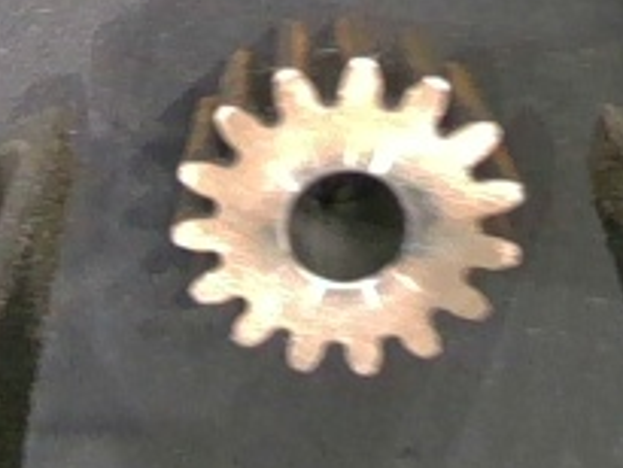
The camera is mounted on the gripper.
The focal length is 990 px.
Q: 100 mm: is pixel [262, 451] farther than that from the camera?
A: Yes
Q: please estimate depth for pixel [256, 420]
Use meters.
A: 0.160 m
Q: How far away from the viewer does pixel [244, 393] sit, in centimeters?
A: 15.8 cm
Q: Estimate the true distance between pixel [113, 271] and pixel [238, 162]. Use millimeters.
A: 46 mm
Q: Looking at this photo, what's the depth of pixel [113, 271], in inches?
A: 5.8 in
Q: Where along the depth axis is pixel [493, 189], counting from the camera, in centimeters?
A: 11.1 cm
